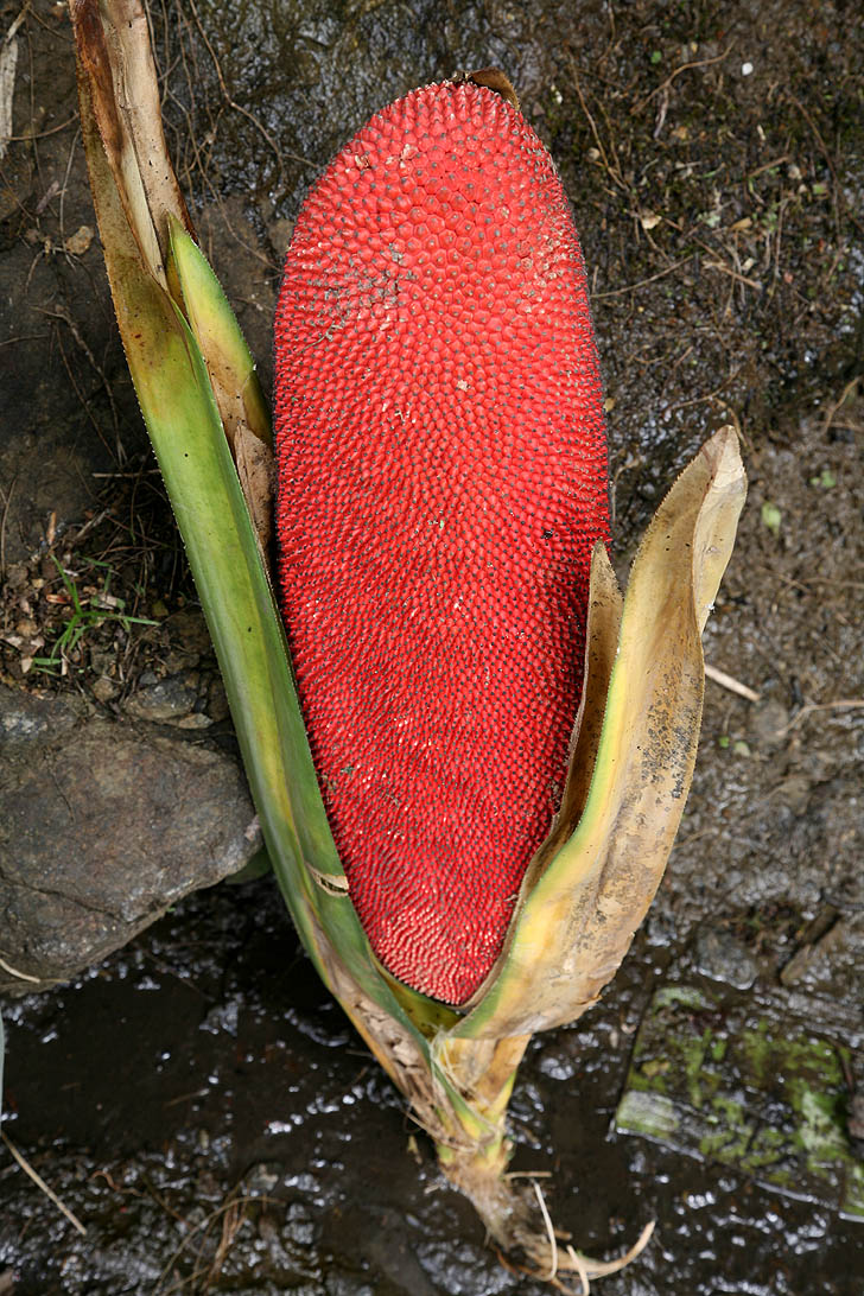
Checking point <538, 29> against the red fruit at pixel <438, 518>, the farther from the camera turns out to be point <538, 29>.
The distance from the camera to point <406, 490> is 59.5cm.
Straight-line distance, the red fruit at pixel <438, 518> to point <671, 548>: 10.8cm.
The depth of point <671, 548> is 62.2cm.
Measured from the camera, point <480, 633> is 62.9cm away.
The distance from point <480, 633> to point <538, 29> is 43.1cm.
